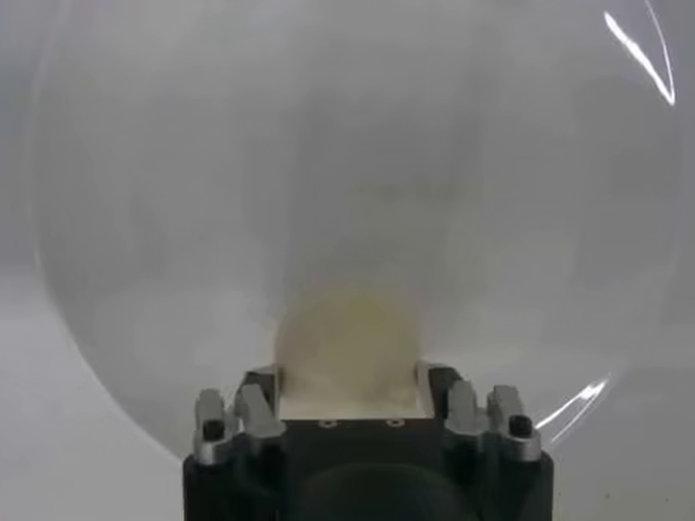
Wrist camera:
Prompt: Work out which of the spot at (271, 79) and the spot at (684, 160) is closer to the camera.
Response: The spot at (271, 79).

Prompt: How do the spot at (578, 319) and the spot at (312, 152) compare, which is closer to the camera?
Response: The spot at (312, 152).

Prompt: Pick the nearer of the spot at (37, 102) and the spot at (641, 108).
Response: The spot at (37, 102).

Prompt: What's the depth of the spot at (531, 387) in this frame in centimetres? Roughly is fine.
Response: 26 cm.

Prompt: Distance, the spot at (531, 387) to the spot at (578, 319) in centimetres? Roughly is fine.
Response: 5 cm.

